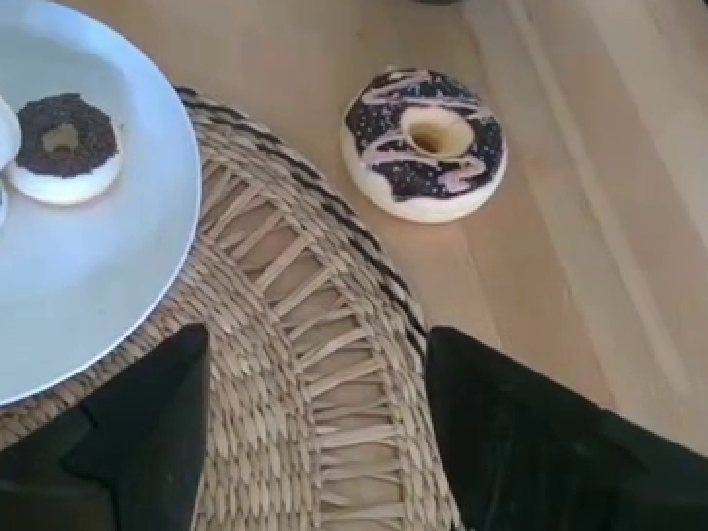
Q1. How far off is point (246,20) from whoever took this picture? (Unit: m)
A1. About 0.347 m.

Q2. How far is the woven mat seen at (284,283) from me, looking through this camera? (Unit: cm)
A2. I'd say 28.3 cm.

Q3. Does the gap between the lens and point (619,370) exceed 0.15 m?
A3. Yep.

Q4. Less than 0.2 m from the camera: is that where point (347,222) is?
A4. Nope.

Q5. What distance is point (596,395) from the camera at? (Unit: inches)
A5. Its depth is about 12.4 in.

